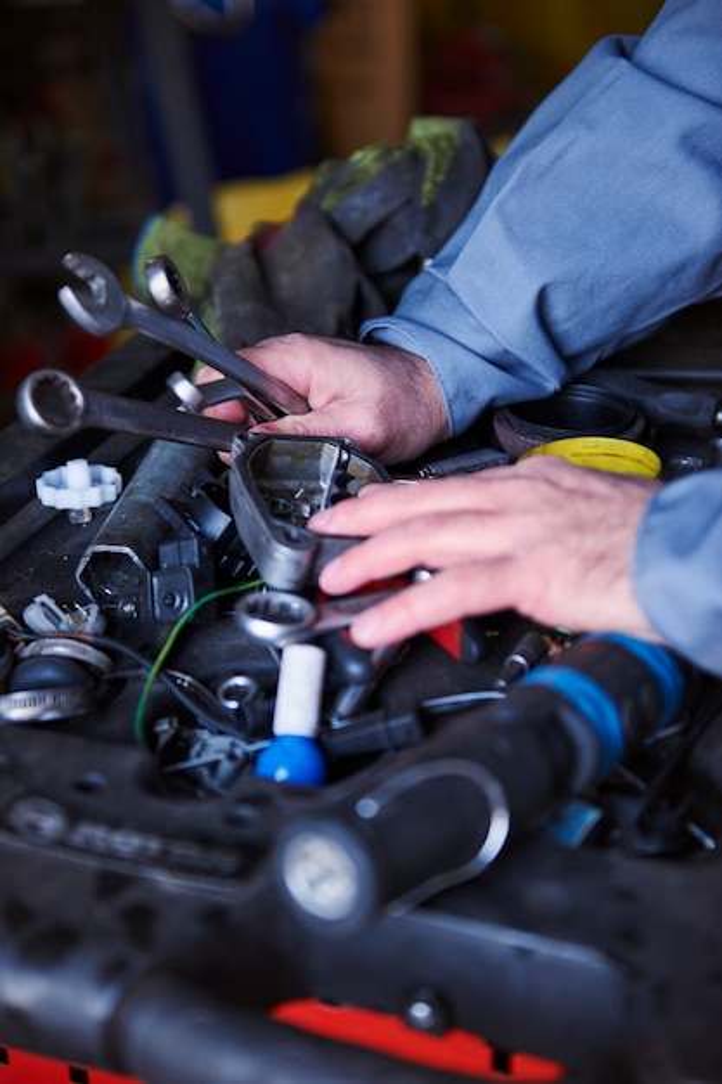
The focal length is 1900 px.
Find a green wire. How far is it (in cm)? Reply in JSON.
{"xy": [170, 648], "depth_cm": 108.0}
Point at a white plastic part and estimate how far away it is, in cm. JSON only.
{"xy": [300, 690], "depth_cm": 100.7}
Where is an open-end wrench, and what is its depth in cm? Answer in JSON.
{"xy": [177, 335], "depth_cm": 114.2}
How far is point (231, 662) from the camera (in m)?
1.07
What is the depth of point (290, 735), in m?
1.00
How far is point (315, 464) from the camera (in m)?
1.14
